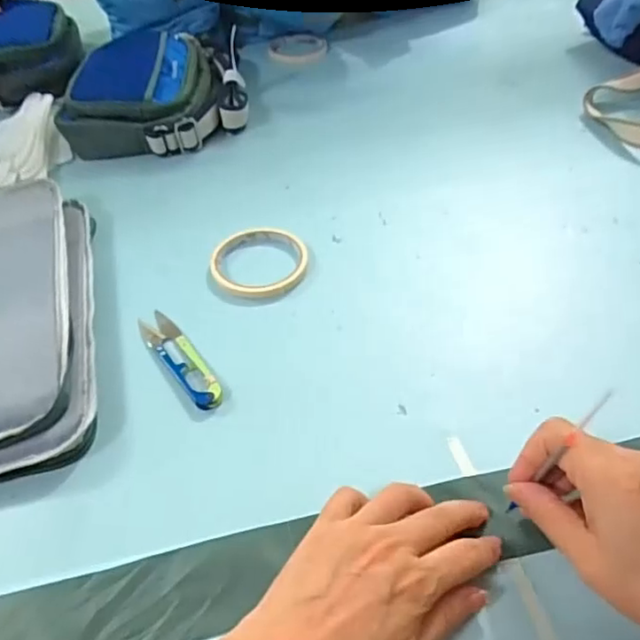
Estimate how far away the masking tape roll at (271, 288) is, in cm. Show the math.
Edge pixels: (209, 264), (308, 264)
True size ≈ 9.2 cm
Apparent size = 308 − 209 = 99 px
Focal length ≈ 600 px
Distance from the camera = focal length × true size ÷ apparent size = 600 × 9.2 ÷ 99 = 55.8 cm
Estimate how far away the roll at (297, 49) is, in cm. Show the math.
Edge pixels: (268, 48), (327, 48)
True size ≈ 8.8 cm
Apparent size = 327 − 268 = 59 px
Distance from the camera = focal length × true size ÷ apparent size = 600 × 8.8 ÷ 59 = 89.5 cm
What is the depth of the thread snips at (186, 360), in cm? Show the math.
Edge pixels: (140, 320), (215, 409)
True size ≈ 9.3 cm
Apparent size = √((215 − 140)² + (409 − 320)²) = 116 px
Distance from the camera = focal length × true size ÷ apparent size = 600 × 9.3 ÷ 116 = 48.1 cm
